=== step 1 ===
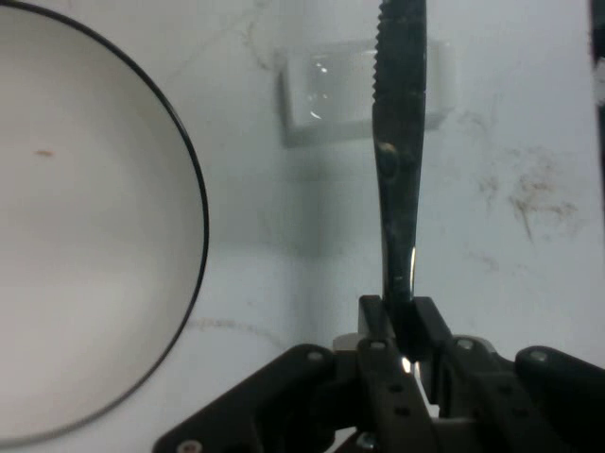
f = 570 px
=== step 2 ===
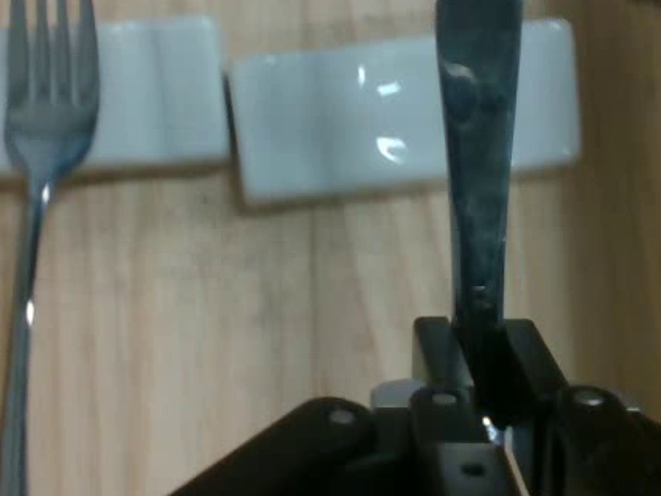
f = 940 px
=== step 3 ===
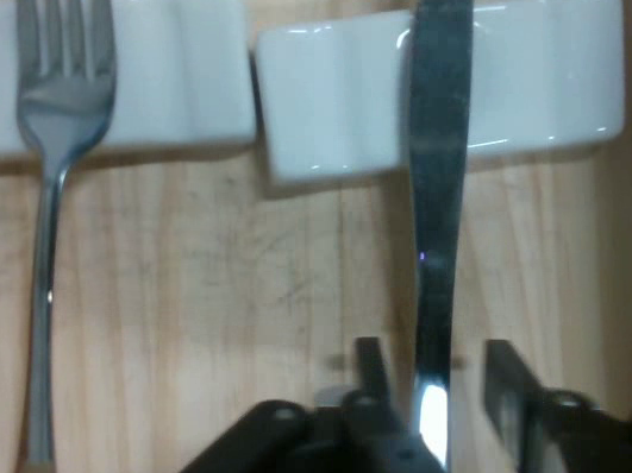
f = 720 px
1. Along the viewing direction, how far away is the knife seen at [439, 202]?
194 millimeters from the camera.
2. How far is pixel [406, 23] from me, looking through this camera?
Estimated at 194 millimeters.
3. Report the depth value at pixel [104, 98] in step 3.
Its depth is about 193 millimeters.
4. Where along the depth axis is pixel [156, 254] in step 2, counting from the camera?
Maybe 272 millimeters.
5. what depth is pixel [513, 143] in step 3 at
The camera is 199 millimeters from pixel [513, 143] in step 3.
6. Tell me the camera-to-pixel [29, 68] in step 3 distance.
About 192 millimeters.
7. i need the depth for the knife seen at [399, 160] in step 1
159 millimeters.
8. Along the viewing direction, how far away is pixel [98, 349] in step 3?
Somewhere near 212 millimeters.
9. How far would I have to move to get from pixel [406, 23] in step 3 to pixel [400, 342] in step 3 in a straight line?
91 millimeters or so.
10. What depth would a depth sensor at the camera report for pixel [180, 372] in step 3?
About 213 millimeters from the camera.
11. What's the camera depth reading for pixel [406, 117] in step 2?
About 262 millimeters.
